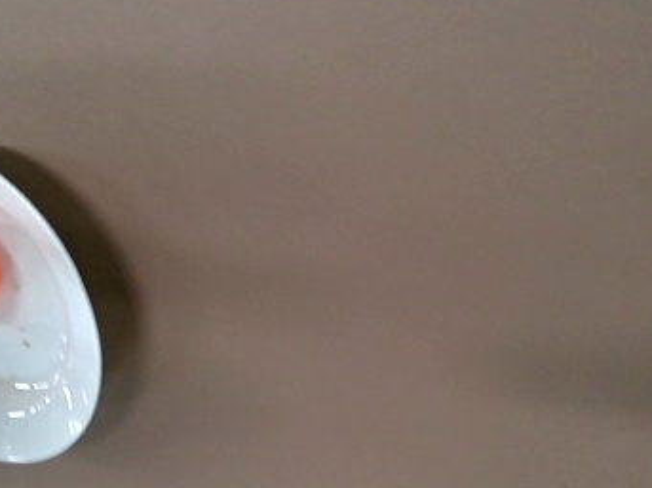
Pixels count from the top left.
> what depth is the plate at
(in inches) Round it.
19 in
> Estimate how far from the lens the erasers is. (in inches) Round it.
no erasers in view
